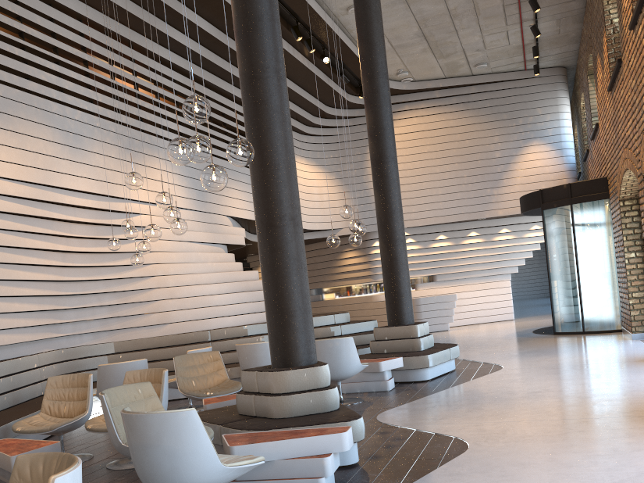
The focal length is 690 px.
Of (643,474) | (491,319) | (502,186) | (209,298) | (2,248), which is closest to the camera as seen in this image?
(643,474)

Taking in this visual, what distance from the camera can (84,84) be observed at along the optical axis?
9172mm

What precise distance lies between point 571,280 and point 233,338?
6479mm

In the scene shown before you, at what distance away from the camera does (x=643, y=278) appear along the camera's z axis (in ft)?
36.0

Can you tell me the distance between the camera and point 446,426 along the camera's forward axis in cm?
586

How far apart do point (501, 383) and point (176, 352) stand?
15.4 ft

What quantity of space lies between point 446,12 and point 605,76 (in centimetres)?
322

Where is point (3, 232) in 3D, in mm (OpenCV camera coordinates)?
(-3482, -99, 7461)

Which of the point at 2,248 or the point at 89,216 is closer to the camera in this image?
the point at 2,248

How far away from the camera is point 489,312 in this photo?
18.8 metres

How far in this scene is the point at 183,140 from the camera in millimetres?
4230

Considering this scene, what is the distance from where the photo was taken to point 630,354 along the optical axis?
929 cm

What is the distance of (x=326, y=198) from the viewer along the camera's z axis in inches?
694

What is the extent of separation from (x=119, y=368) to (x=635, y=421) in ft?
16.7

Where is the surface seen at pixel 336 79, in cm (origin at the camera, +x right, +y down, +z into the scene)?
(32, -355, 1573)

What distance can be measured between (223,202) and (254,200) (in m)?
7.19

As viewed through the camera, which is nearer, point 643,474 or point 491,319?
point 643,474

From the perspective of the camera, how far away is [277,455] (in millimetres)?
4217

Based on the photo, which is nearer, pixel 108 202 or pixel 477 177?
pixel 108 202

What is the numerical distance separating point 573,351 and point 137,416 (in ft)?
27.5

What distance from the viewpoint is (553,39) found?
15506 mm

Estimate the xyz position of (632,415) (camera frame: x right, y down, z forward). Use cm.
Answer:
(252, 141, 556)

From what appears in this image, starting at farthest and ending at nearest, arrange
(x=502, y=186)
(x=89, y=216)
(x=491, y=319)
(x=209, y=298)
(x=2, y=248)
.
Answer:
(x=491, y=319) > (x=502, y=186) > (x=209, y=298) > (x=89, y=216) > (x=2, y=248)
